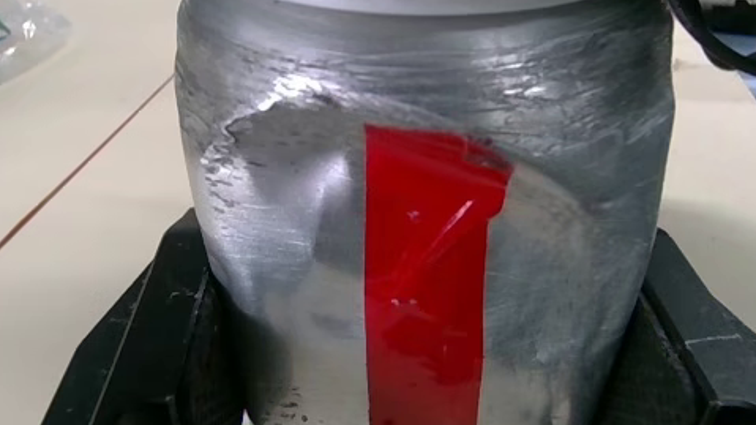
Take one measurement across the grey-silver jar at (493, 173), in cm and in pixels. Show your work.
Physical size ≈ 4.7 cm
Edge pixels: (190, 173), (662, 173)
Size in the image = 662 − 190 = 472 px
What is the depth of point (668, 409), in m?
0.061
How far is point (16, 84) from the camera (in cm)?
39.1
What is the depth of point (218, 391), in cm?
7.0
